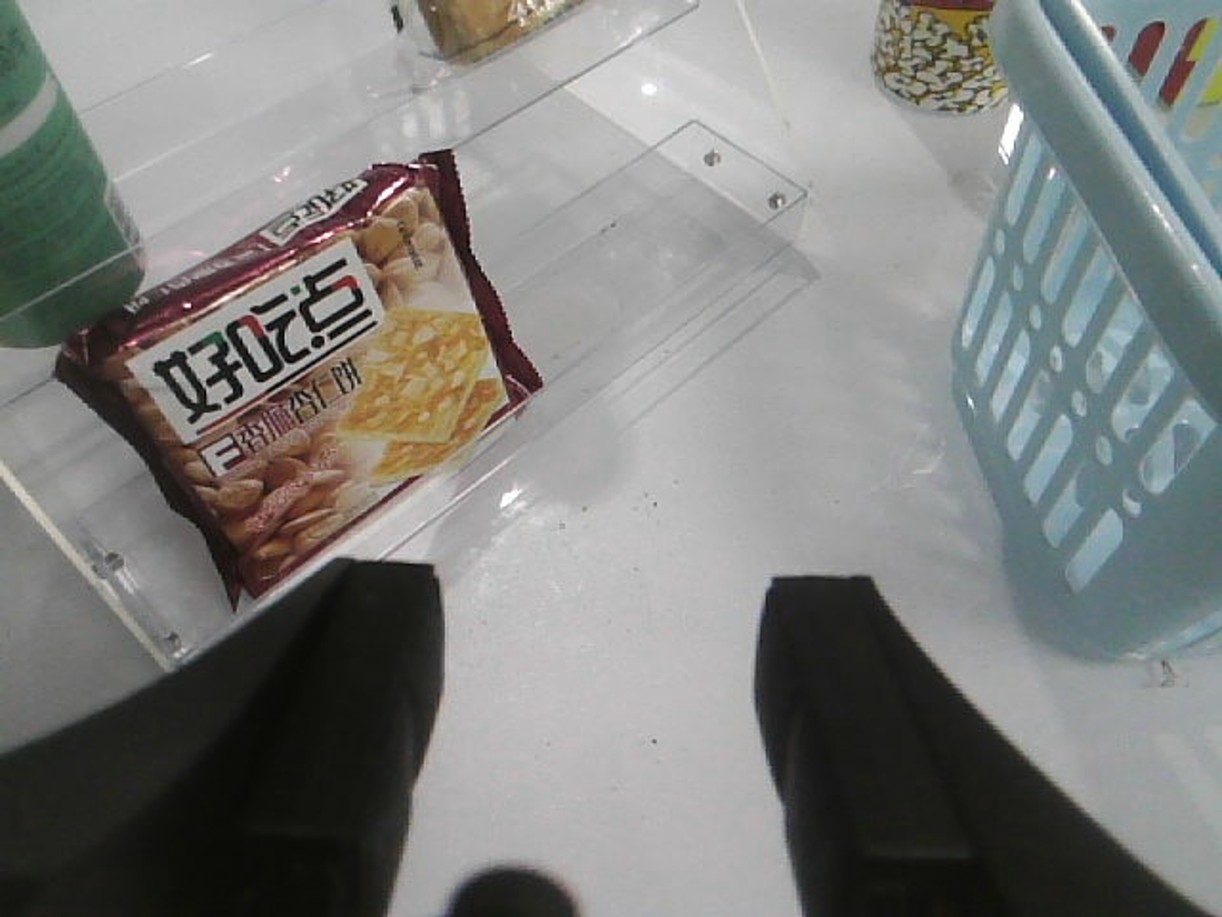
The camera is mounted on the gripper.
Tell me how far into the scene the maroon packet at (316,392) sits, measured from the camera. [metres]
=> The depth is 0.327 metres.
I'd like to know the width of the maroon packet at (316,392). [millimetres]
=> Around 136 millimetres, I'd say.
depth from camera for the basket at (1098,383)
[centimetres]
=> The depth is 30.5 centimetres.
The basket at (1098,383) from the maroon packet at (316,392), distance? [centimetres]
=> Close to 26.2 centimetres.
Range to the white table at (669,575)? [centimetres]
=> Around 38.0 centimetres.
